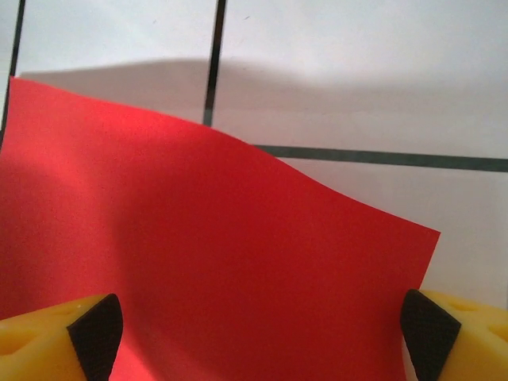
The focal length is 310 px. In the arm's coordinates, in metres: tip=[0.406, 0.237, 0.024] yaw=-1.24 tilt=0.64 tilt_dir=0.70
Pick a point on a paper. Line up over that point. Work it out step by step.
Paper: pixel (215, 262)
Spot straight below the gripper: (269, 301)
Error right in the picture: about -0.019 m
Error up in the picture: about 0.013 m
Picture right, in the arm's axes = (cos(yaw), sin(yaw)) = (cos(-1.24), sin(-1.24)) = (0.325, -0.946)
Picture up, in the arm's axes = (-sin(yaw), cos(yaw)) = (0.946, 0.325)
Move = error right * picture right + error up * picture up = -0.019 * (0.325, -0.946) + 0.013 * (0.946, 0.325) = (0.006, 0.022) m
Target = tip + move = (0.406, 0.237) + (0.006, 0.022) = (0.412, 0.259) m
Distance to move = sqrt(0.006^2 + 0.022^2) = 0.023 m
Already lined up (within 0.02 m)? 0.023 >= 0.02, so no
